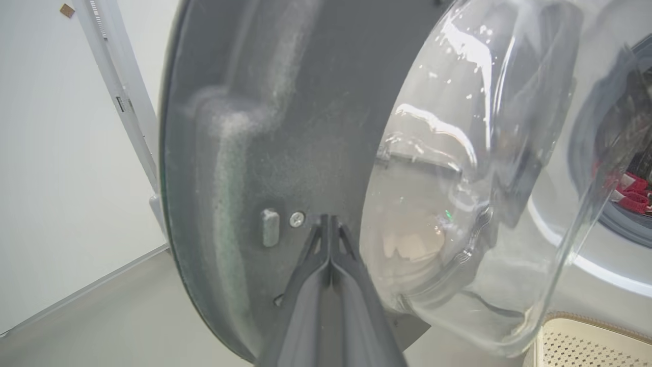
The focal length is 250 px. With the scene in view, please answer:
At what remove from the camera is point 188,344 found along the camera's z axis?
48.3 centimetres

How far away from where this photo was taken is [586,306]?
1.270ft
